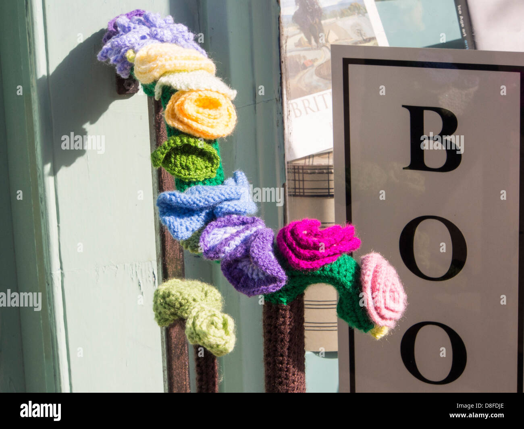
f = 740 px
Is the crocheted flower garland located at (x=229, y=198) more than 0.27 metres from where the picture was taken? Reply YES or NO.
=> YES
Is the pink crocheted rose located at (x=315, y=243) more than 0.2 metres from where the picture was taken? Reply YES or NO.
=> YES
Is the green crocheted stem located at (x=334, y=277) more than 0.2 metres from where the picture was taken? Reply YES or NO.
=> YES
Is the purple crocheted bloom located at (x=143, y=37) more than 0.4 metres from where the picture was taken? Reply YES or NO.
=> YES
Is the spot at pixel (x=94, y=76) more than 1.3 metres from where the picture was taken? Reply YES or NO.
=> NO
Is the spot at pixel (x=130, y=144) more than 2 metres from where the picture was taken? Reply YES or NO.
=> NO
